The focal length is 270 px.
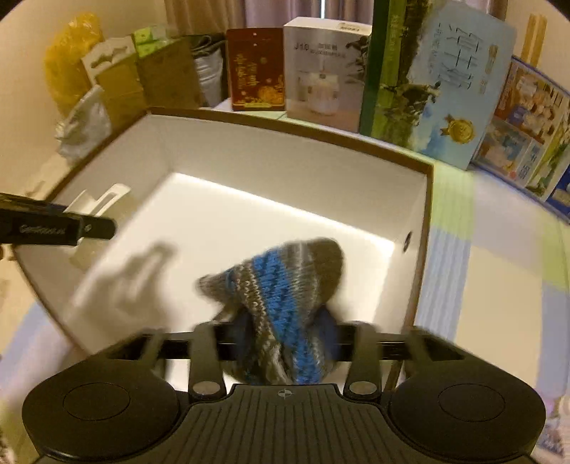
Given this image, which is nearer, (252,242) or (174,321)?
(174,321)

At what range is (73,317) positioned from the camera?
0.237 metres

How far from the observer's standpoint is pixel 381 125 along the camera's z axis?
381 mm

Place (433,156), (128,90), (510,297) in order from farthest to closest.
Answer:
(128,90), (433,156), (510,297)

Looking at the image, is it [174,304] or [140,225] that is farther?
[140,225]

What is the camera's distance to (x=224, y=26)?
1063mm

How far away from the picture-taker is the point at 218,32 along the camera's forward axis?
3.746 feet

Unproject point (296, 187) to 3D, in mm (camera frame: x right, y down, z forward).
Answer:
(12, -64, 288)

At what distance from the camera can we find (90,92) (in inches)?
25.17

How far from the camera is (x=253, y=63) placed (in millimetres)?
383

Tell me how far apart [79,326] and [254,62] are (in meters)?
0.476

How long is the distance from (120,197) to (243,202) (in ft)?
0.518

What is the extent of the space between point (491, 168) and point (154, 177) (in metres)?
0.560

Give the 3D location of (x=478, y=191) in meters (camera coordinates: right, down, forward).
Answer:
(0.310, -0.088, 0.340)

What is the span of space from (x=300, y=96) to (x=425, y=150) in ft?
0.751

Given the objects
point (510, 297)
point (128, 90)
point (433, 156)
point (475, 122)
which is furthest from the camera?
point (128, 90)

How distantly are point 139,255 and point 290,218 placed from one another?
0.188 meters

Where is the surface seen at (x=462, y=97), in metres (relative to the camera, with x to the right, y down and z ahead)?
(0.253, -0.213, 0.274)

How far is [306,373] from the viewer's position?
10.3cm

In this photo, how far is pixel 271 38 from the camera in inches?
13.34

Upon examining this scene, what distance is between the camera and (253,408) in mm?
50

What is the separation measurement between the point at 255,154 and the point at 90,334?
27.6 cm

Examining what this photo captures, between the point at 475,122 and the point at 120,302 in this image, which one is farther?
the point at 475,122
